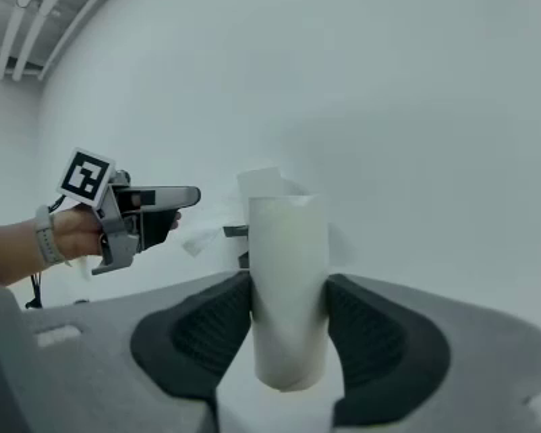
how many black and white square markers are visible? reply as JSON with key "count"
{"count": 1}
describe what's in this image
A gripper with dark fingertips is holding a pale cylinder upright in front of a plain pale wall, while a person's hand with another gripper device with a square marker reaches in from the left.
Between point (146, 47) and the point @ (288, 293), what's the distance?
89.7 centimeters
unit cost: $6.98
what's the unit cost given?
$6.98 per unit
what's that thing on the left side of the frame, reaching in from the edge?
It's a person's forearm and hand with a handheld gripper device that has a black and white square marker on it.
